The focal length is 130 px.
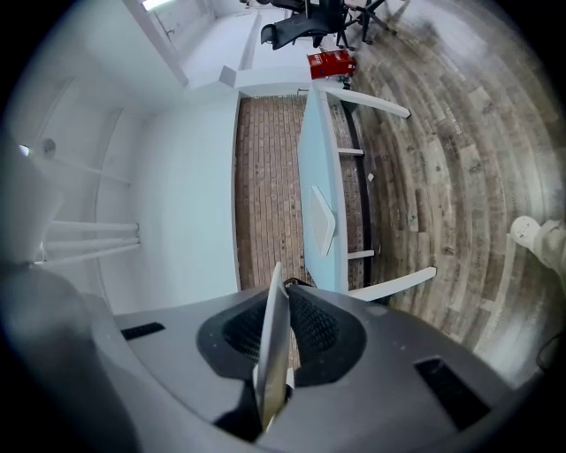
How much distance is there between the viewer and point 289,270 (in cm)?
139.7

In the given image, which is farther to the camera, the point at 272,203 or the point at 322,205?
the point at 272,203

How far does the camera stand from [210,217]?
1.26 metres

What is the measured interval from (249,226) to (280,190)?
20.08 inches

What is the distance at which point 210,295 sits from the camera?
126.0 centimetres

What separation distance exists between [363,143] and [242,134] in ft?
4.80

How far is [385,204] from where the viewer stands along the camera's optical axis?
113.5 centimetres

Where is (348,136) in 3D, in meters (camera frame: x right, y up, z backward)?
(0.806, 1.104, -1.417)

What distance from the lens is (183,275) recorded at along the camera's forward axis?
1.26m

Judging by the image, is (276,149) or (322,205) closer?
(322,205)

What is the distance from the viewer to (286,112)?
141.3cm

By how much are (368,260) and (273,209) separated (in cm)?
123.5

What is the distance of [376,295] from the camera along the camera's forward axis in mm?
567

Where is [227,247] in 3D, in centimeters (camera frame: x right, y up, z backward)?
(-56.8, -22.9, -125.8)

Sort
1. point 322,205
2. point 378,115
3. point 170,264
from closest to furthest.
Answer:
point 322,205 → point 378,115 → point 170,264

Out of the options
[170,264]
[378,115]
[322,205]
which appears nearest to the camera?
[322,205]

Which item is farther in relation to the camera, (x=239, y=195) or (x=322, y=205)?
(x=239, y=195)

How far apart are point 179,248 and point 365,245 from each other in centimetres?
212.7

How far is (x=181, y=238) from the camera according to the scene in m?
1.26

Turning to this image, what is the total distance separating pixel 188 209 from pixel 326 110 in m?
1.51

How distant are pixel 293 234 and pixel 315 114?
107.1 cm

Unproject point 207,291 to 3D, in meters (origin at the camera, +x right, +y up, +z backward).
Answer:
(-0.852, -0.740, -1.260)

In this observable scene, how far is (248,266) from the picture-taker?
4.587 feet
